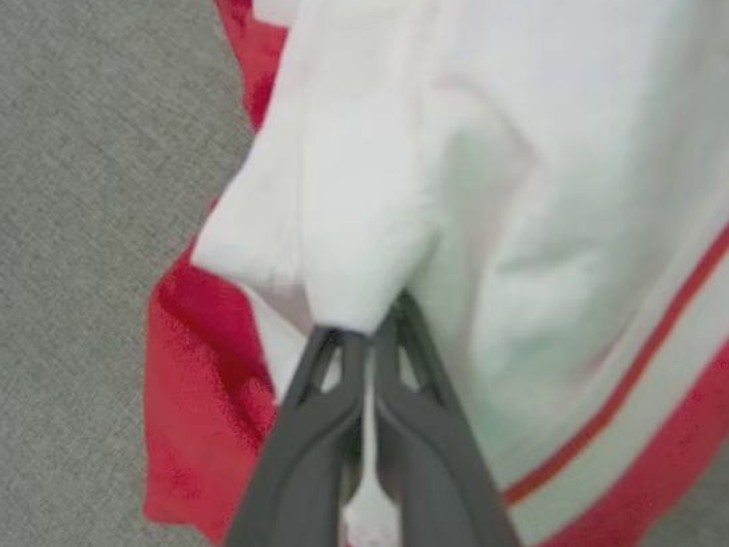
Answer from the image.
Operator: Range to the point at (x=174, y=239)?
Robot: About 7.3 in.
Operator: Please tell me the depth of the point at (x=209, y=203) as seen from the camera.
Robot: About 7.3 in.
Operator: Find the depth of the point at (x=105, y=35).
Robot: About 8.3 in.
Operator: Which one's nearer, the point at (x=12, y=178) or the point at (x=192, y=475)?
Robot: The point at (x=192, y=475).
